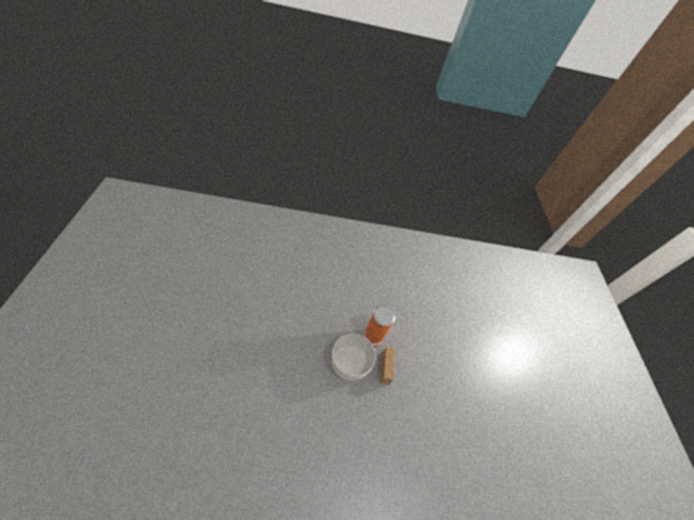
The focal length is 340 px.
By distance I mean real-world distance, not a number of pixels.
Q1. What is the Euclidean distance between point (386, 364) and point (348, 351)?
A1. 104 mm.

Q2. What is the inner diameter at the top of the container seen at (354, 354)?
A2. 103 mm.

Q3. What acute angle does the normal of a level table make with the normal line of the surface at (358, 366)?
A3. 0°.

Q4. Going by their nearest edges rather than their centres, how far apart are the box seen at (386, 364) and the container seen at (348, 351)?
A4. 28 mm.

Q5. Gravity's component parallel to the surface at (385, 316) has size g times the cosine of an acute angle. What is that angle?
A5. 89°.

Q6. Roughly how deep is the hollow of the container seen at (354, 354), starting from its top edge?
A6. 54 mm.

